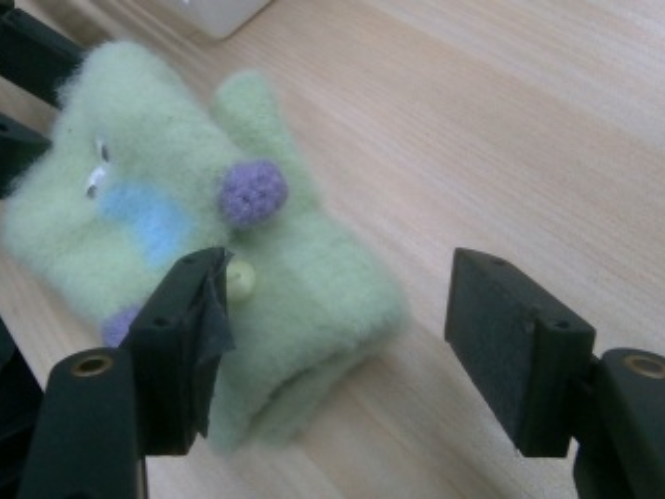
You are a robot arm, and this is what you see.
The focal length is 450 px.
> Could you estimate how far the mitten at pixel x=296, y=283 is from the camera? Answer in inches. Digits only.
4.9
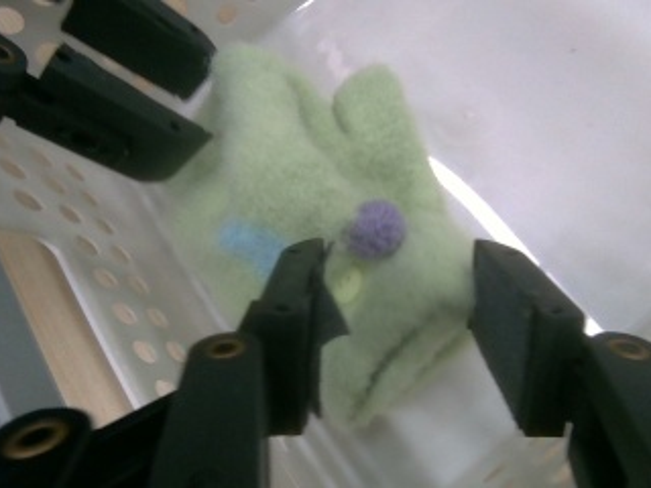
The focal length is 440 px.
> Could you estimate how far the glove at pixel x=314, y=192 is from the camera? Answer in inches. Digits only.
3.9
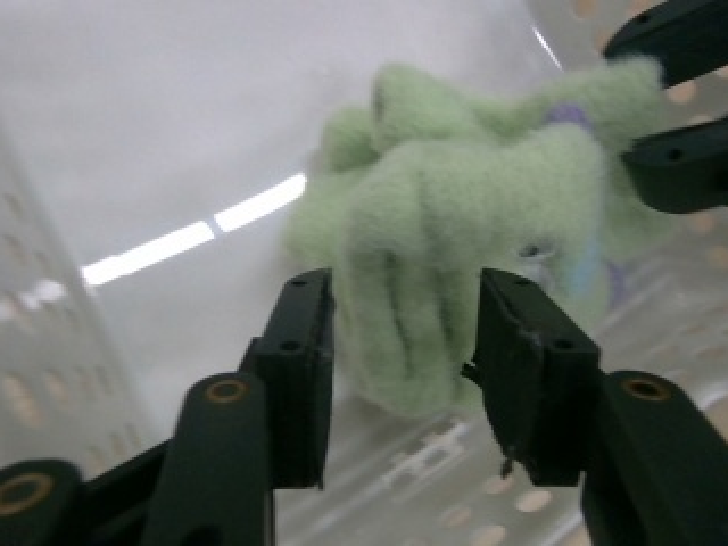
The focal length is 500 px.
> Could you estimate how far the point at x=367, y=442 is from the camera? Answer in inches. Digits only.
6.0
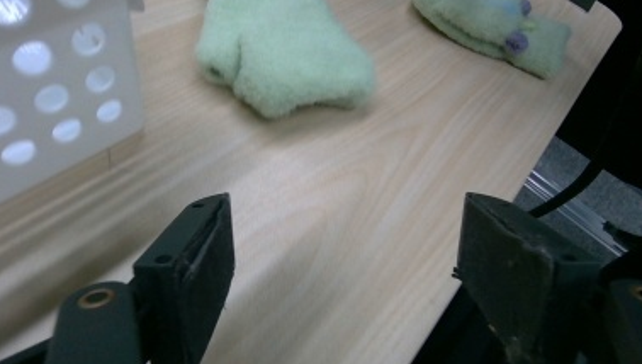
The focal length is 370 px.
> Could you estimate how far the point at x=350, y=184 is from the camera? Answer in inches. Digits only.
6.6
